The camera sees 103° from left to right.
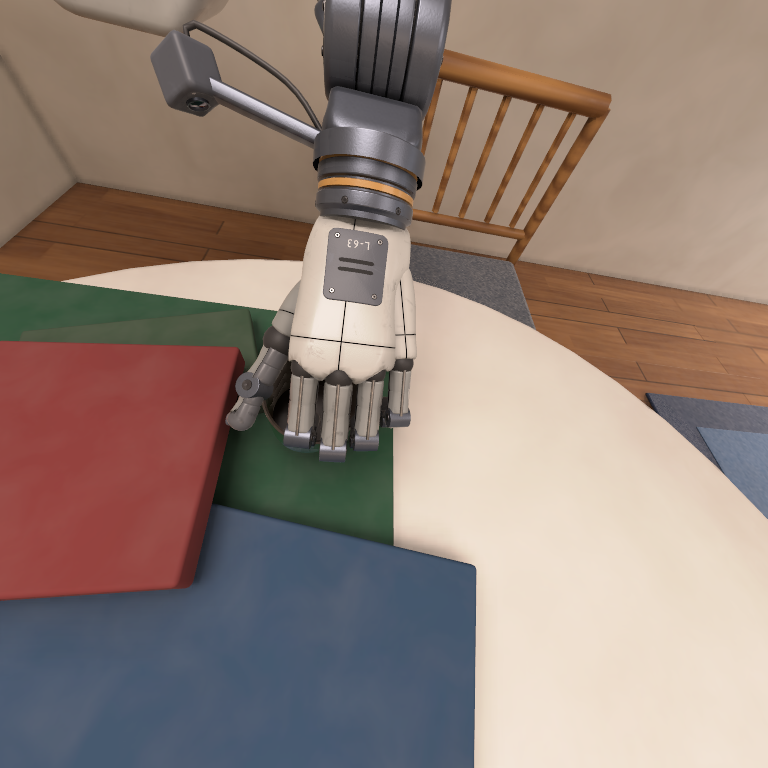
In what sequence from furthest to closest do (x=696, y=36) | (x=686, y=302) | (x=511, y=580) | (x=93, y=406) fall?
1. (x=686, y=302)
2. (x=696, y=36)
3. (x=511, y=580)
4. (x=93, y=406)

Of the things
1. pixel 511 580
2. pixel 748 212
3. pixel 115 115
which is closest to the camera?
pixel 511 580

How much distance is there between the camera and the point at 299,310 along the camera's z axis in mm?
177

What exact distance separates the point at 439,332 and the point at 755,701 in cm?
48.5

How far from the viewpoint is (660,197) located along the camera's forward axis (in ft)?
5.628

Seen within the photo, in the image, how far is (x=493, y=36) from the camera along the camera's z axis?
121.9 cm

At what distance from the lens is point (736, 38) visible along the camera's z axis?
47.83 inches

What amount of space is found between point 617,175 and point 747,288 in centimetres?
159.0

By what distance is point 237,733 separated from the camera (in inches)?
7.40

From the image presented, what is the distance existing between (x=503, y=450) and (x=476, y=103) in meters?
1.720

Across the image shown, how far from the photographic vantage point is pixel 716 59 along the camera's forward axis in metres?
1.264

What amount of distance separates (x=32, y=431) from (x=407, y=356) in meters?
0.294

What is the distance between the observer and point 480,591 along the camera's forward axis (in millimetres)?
288

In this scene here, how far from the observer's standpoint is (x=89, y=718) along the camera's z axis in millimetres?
181

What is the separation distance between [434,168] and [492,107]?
13.35 inches

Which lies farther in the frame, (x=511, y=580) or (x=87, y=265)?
(x=87, y=265)

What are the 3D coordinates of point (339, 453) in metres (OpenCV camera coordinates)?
(-0.028, 0.043, 0.189)

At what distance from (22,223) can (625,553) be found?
244.0 centimetres

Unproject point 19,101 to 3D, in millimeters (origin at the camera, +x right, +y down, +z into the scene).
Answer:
(-1636, -1268, 1369)

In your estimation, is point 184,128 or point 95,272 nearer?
point 95,272

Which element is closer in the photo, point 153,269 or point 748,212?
point 153,269

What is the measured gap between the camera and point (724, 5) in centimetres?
114.6

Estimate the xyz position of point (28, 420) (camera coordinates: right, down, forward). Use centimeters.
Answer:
(-27.8, 2.9, 23.9)
